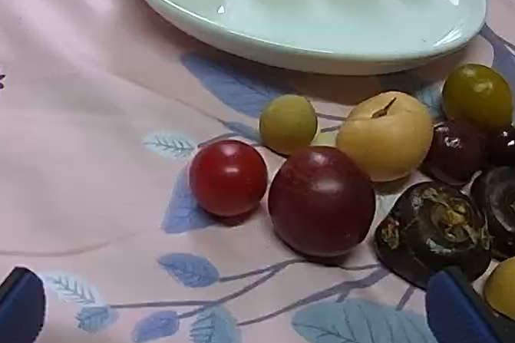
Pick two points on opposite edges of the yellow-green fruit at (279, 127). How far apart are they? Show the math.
Real span ~ 2.6 cm
Edge pixels: (260, 137), (314, 111)
Span in pixels = sqrt((314 - 260)**2 + (137 - 111)**2) = 60 px
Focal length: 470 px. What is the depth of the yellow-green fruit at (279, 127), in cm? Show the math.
Depth = focal length * real span / span in pixels = 470 * 2.6 / 60 = 20.4 cm
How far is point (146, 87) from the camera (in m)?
0.236
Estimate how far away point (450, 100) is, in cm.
22.7
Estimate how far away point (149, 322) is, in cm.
15.2
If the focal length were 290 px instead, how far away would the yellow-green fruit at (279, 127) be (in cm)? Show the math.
Depth = focal length * real span / span in pixels = 290 * 2.6 / 60 = 12.6 cm
